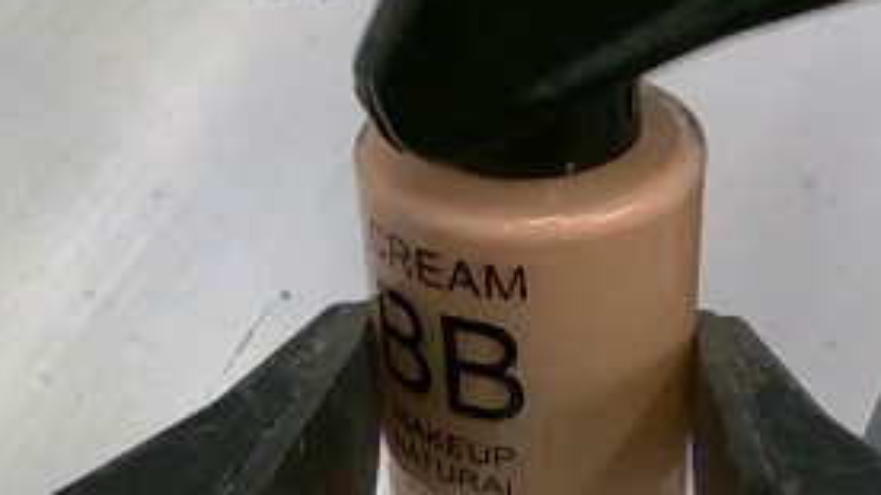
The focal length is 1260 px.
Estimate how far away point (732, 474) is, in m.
0.108
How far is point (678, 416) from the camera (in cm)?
14.0
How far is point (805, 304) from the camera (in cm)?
35.0
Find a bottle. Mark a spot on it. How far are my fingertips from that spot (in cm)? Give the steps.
Where the fingertips would meet: at (537, 342), depth ≈ 14.9 cm
Bottle: at (531, 266), depth ≈ 11.8 cm
Forward = object depth - fingertip depth = 11.8 - 14.9 = -3.1 cm
Right of the fingertips ≈ 0.1 cm
Down from the fingertips ≈ -1.1 cm
Total distance = √(forward² + right² + down²) = √((-3.1)² + 0.1² + (-1.1)²) = 3.3 cm
